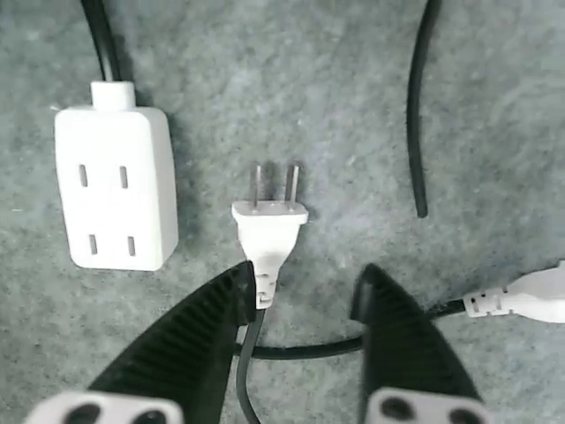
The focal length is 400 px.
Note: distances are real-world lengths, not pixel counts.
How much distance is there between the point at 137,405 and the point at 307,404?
13.0cm

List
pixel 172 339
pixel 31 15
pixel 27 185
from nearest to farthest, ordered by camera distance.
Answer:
pixel 172 339, pixel 31 15, pixel 27 185

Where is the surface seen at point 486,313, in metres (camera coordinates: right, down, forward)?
(0.073, 0.037, 0.147)

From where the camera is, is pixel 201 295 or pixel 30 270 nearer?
pixel 201 295

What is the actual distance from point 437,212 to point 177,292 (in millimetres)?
104

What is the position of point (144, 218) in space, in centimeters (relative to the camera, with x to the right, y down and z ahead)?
(-4.3, 0.2, 11.9)

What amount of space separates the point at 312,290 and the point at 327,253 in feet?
0.058

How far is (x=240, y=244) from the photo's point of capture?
14.9 cm

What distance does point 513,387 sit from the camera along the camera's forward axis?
0.178 meters

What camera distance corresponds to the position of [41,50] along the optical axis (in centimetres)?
12.1

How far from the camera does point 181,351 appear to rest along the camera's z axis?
3.64 inches

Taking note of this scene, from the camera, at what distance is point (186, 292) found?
16.1 cm

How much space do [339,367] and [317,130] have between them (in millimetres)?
106

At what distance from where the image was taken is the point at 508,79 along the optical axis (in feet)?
0.395

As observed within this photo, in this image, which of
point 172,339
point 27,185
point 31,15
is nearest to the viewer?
point 172,339

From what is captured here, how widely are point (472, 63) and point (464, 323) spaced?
0.101m

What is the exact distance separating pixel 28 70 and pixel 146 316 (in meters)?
0.100

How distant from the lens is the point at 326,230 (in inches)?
5.73

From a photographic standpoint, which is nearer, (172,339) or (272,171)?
(172,339)

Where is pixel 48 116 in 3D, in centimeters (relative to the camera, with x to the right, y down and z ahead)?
(-7.9, -3.2, 13.0)

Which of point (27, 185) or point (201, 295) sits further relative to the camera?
point (27, 185)

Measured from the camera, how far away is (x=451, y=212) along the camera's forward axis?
141 millimetres

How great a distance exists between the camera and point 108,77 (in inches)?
4.65
